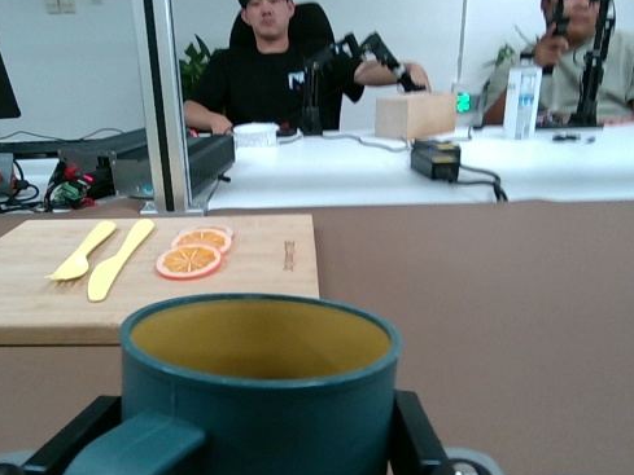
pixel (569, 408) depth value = 0.285 m
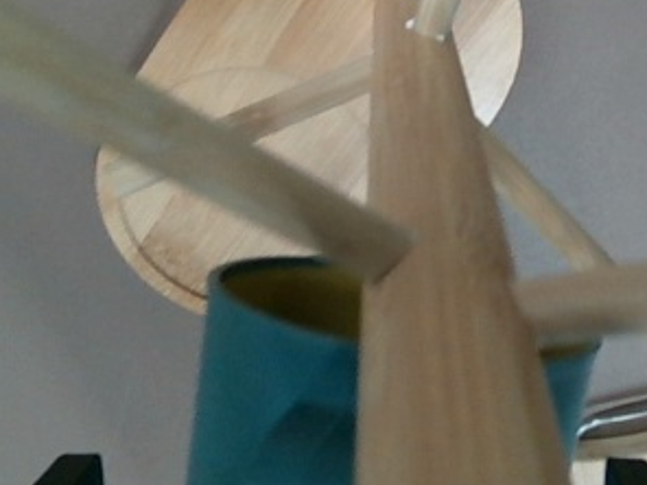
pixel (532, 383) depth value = 0.108 m
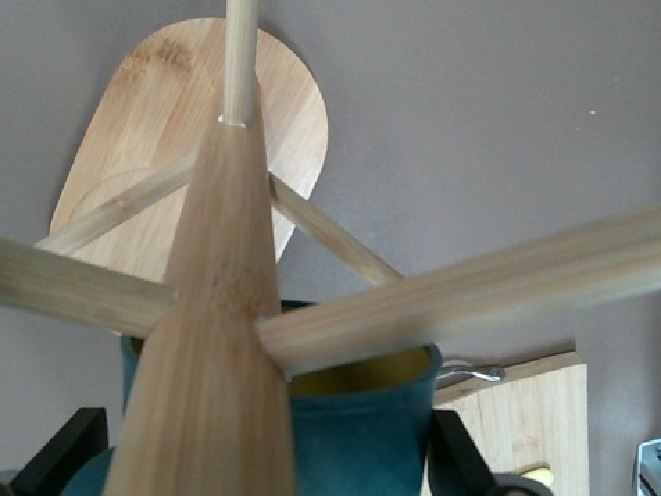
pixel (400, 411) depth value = 0.124 m
